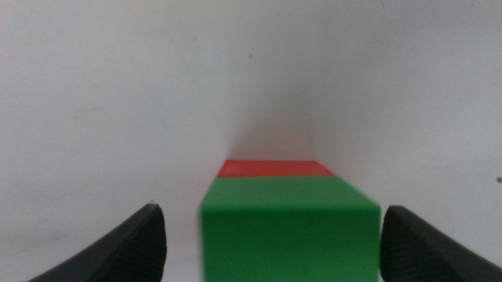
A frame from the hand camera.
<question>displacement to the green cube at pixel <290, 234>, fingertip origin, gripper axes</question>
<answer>0.006 m right, 0.005 m up and 0.007 m back</answer>
